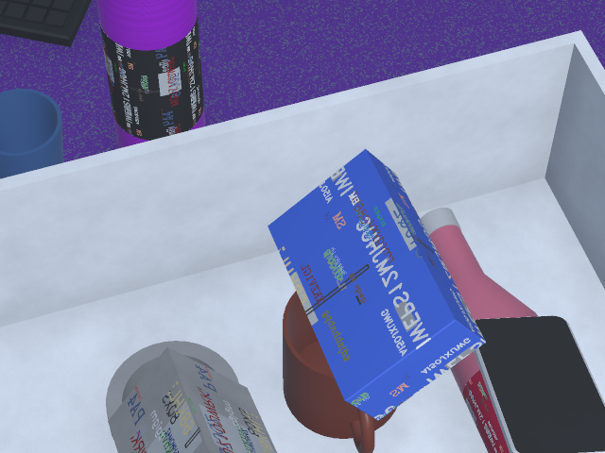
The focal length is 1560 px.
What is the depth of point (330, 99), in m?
1.14
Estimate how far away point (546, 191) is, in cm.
129.7
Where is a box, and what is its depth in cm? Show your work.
Pixel: (373, 286)
Opposite edges: (308, 318), (436, 250)
Apparent size = √((436 − 308)² + (318 − 250)²) = 145 px
Physical size ≈ 9.9 cm
Depth = focal length × physical size / apparent size = 1560 × 9.9 / 145 = 106.5 cm
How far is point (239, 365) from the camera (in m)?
1.20
